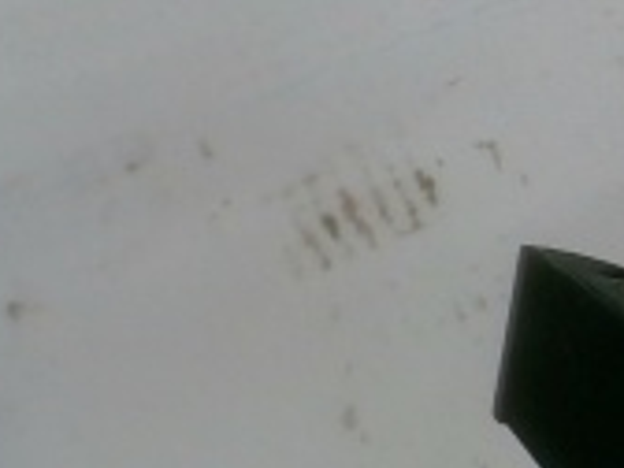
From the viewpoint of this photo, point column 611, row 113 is 38.7cm away.
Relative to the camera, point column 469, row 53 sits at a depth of 37.2cm.
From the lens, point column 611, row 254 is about 37.9cm away.
